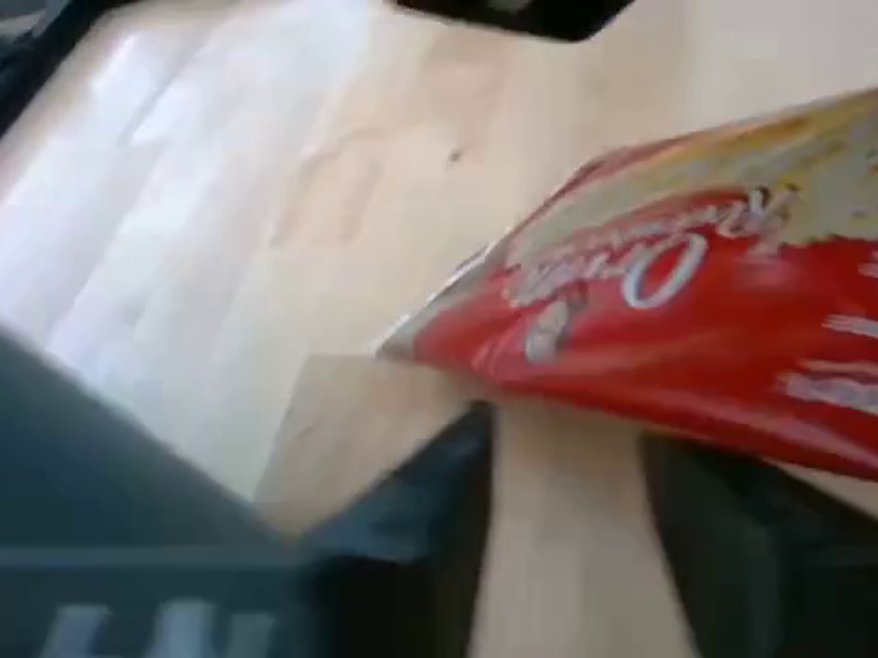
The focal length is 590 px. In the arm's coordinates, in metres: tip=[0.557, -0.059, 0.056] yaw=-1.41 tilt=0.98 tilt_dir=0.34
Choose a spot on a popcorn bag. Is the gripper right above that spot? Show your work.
Popcorn bag: at (796, 286)
Going straight down, the gripper lands at: (612, 522)
Gap right in the picture ≈ 0.038 m
Gap up in the picture ≈ 0.008 m
Picture right, in the arm's axes = (cos(yaw), sin(yaw)) = (cos(-1.41), sin(-1.41)) = (0.160, -0.987)
Picture up, in the arm's axes = (-sin(yaw), cos(yaw)) = (0.987, 0.160)
Move = gap right * picture right + gap up * picture up = 0.038 * (0.160, -0.987) + 0.008 * (0.987, 0.160) = (0.014, -0.036) m
Goal = tip + move = (0.557, -0.059) + (0.014, -0.036) = (0.571, -0.095) m
Distance to move = sqrt(0.014^2 + (-0.036)^2) = 0.039 m
Lined up (within 0.02 m)? 0.039 >= 0.02, so no
